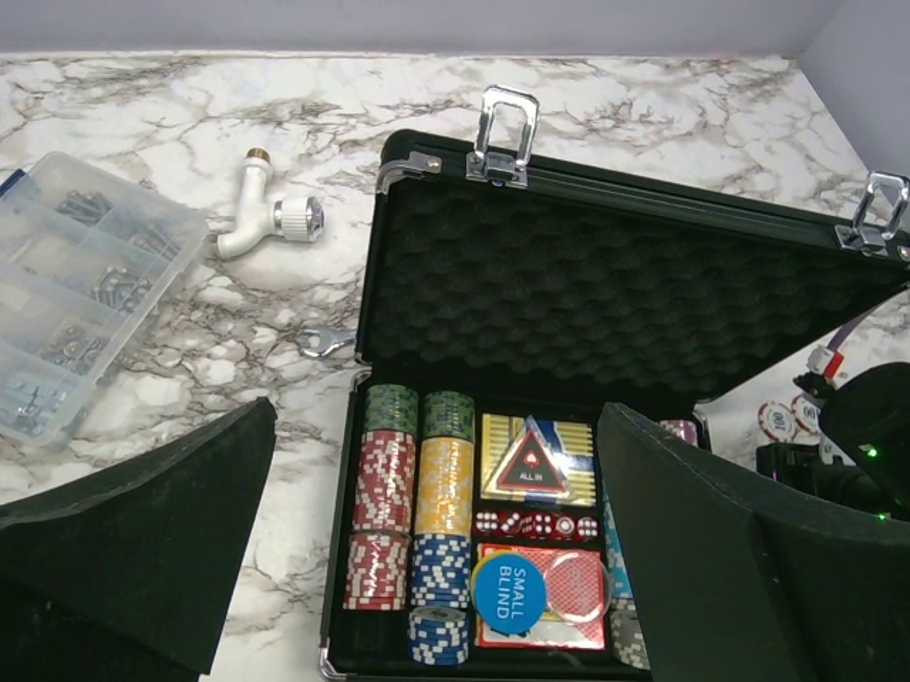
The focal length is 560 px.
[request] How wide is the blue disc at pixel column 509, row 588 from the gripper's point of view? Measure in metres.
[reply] Probably around 0.050 m.
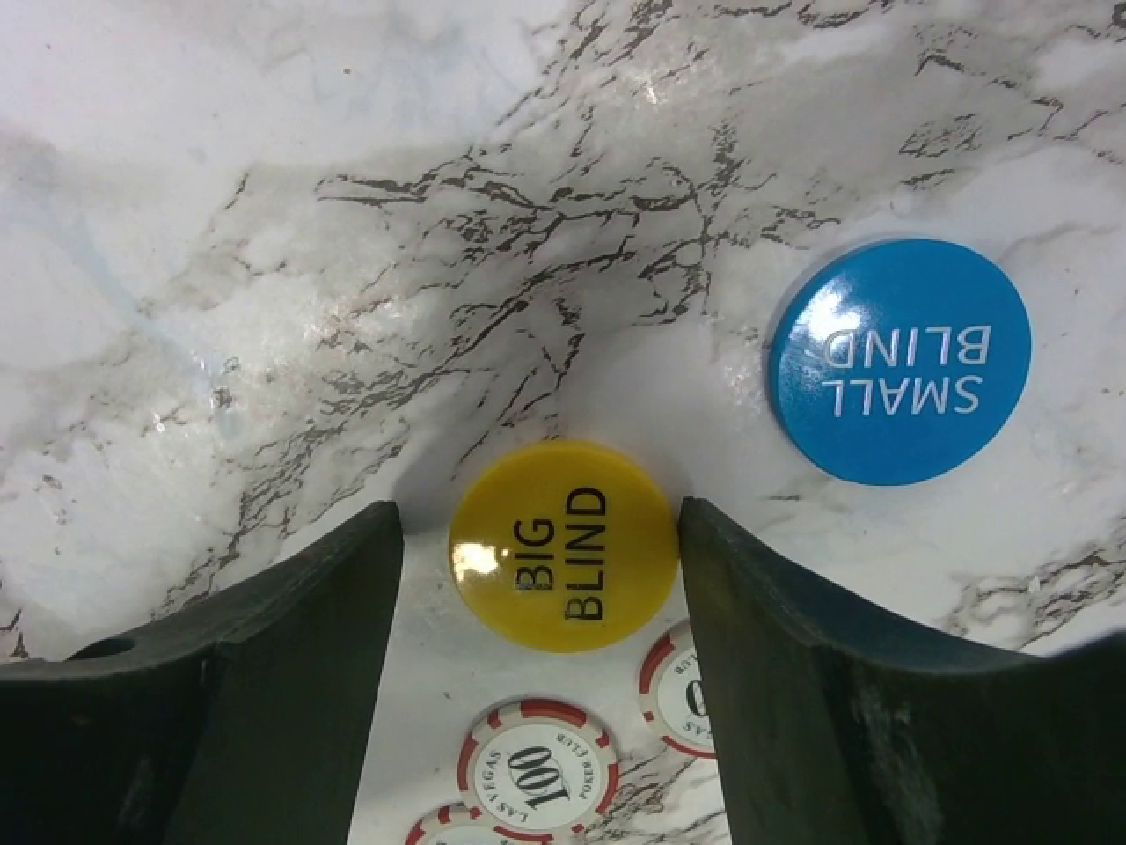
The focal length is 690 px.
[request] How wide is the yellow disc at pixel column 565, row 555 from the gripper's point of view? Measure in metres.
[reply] Probably around 0.049 m.
